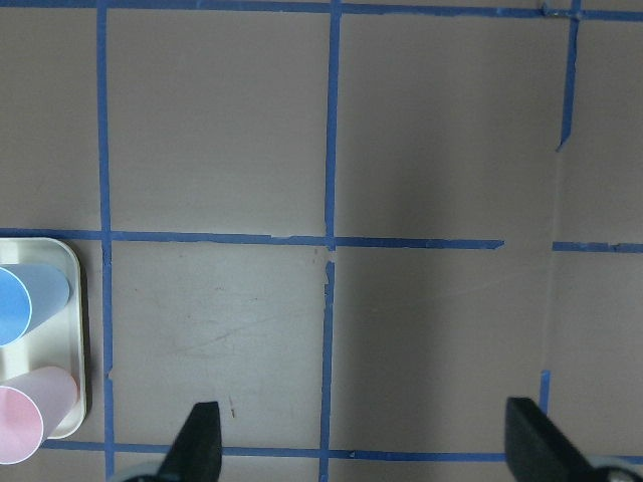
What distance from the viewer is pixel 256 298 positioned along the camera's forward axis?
506 millimetres

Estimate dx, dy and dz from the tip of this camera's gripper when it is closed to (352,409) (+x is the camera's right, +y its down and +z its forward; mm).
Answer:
(18, 127, 357)

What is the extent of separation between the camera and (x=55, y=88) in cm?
48.4

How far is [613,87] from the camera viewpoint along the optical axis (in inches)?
18.93

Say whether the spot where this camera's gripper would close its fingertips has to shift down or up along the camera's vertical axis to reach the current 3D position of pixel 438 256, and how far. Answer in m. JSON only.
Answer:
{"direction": "up", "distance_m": 0.043}

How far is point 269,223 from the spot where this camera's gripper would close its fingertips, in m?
0.353

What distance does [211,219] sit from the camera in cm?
49.7

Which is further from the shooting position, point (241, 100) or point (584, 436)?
point (584, 436)

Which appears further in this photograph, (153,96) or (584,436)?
(584,436)

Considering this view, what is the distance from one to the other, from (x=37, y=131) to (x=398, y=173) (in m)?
0.382

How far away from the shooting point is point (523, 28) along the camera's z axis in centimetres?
47.5

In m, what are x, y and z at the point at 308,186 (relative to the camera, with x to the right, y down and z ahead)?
(-0.016, -0.060, 0.493)

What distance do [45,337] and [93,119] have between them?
0.794ft

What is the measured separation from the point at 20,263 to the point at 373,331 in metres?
0.388

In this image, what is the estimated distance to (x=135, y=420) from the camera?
1.708ft

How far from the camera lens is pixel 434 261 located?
50.0cm

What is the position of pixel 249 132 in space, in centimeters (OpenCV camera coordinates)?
(-7.8, -11.6, 48.8)

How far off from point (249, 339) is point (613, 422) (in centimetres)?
41.5

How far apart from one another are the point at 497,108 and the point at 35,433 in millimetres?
572

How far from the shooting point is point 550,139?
0.487 meters

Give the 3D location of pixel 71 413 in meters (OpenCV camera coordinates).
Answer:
(-0.276, 0.186, 0.508)

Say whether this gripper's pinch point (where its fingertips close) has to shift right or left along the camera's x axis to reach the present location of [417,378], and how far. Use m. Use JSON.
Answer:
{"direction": "right", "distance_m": 0.090}

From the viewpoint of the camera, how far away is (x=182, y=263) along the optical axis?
50.2cm

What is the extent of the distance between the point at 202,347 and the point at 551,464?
443 millimetres
